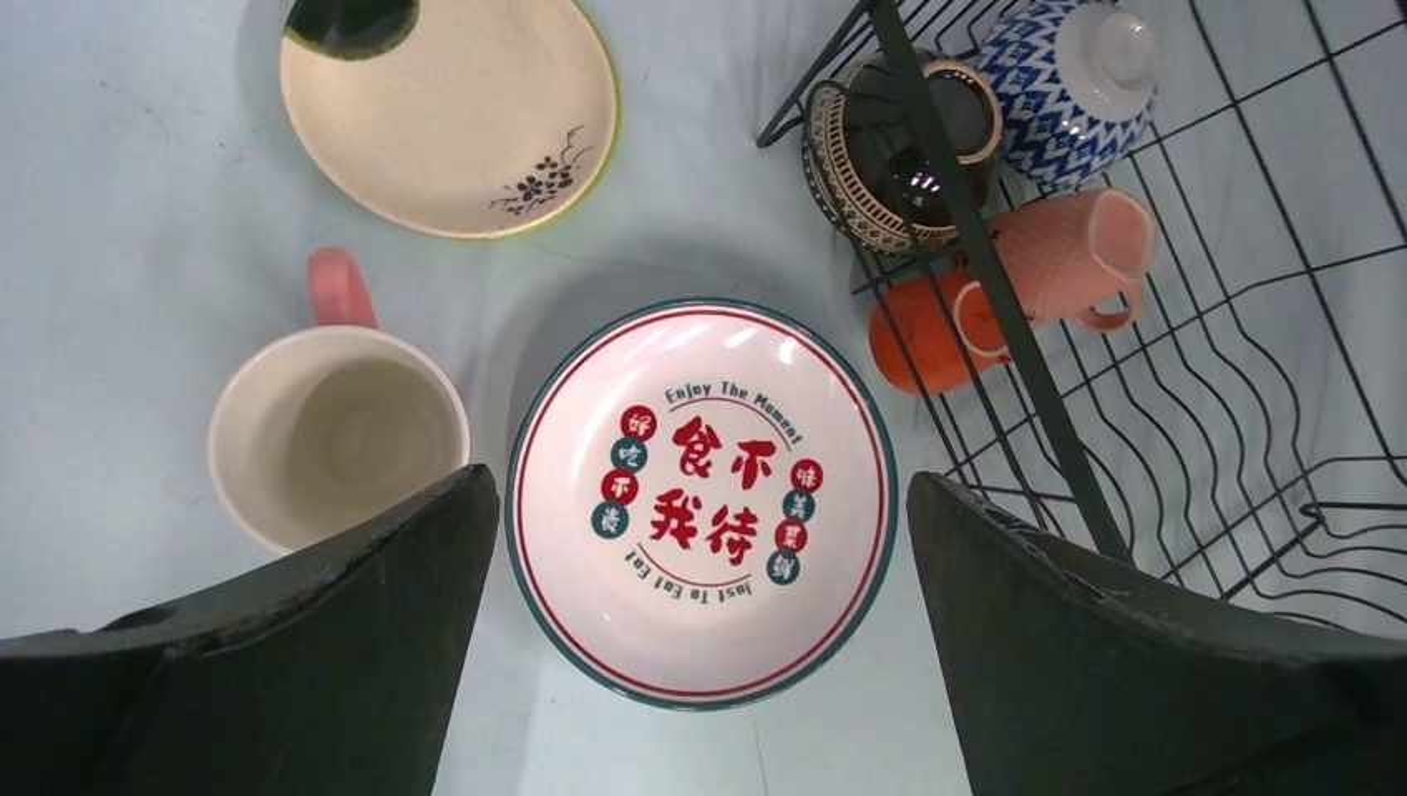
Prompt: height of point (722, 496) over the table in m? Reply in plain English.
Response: Its height is 0.016 metres.

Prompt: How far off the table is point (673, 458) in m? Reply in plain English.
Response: Its height is 0.016 metres.

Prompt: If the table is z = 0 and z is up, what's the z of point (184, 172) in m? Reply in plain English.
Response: It's 0.000 metres up.

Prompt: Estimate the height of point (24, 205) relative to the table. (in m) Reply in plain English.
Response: It's 0.000 metres up.

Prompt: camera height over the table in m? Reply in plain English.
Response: The camera is at 0.369 metres.

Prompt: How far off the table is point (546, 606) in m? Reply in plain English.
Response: It's 0.034 metres up.

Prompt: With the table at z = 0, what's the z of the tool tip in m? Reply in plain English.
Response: The drop is 0.225 metres.

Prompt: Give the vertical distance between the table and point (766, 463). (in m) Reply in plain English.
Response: Its height is 0.017 metres.

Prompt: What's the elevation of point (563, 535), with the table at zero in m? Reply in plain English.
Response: Its height is 0.023 metres.

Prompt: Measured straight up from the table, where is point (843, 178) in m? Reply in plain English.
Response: Its height is 0.053 metres.

